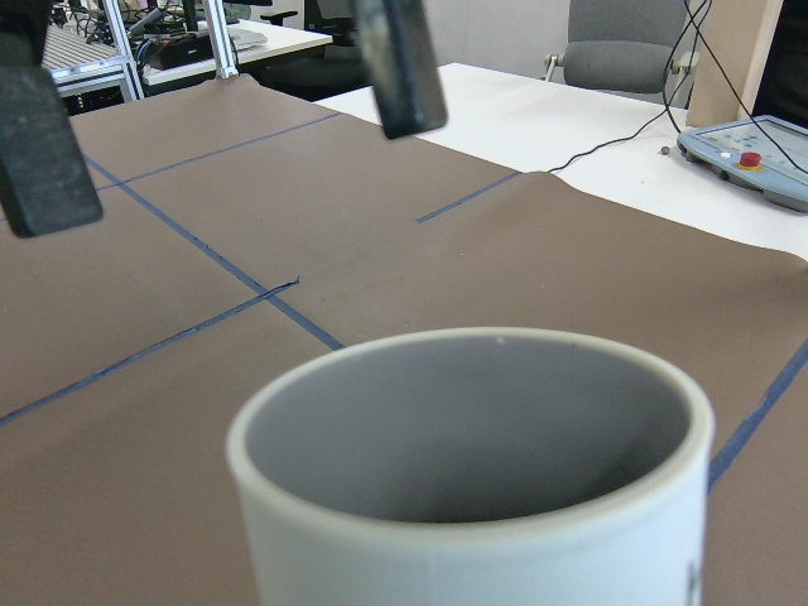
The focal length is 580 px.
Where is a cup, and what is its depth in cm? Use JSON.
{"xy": [458, 466], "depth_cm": 14.9}
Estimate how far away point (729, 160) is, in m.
0.95
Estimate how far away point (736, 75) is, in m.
1.08
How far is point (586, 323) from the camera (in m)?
0.52
